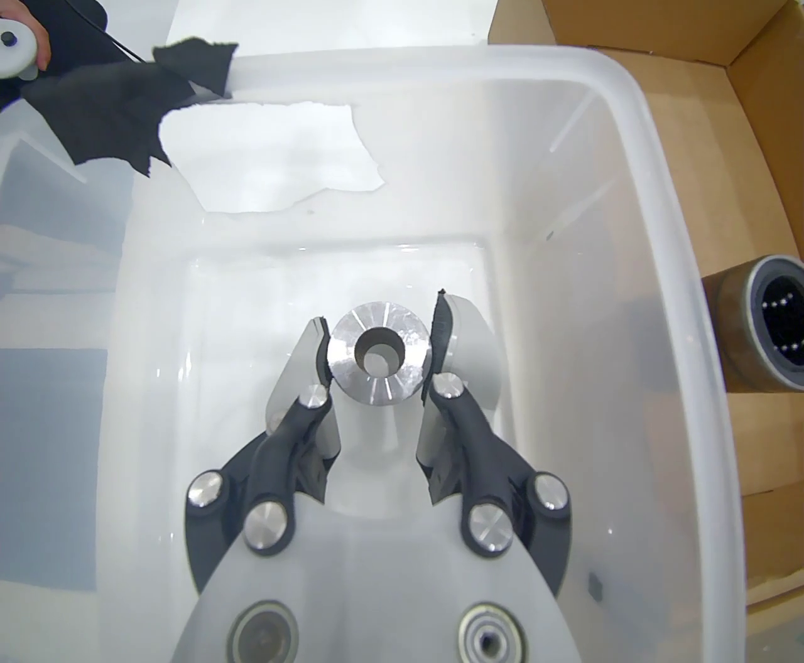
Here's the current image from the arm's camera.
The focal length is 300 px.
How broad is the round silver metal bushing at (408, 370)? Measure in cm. 3.6
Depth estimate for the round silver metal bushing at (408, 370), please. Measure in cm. 10.6
